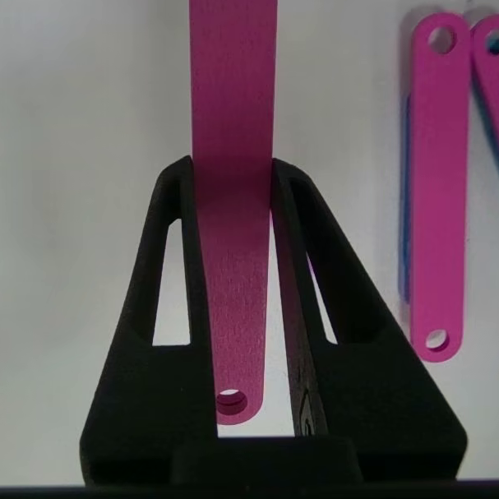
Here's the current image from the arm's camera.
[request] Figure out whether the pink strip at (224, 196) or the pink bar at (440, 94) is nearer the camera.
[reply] the pink strip
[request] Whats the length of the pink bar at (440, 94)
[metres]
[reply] 0.130 m
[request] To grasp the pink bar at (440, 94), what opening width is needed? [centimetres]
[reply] 2.1 cm
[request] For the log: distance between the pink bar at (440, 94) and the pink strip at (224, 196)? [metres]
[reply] 0.103 m
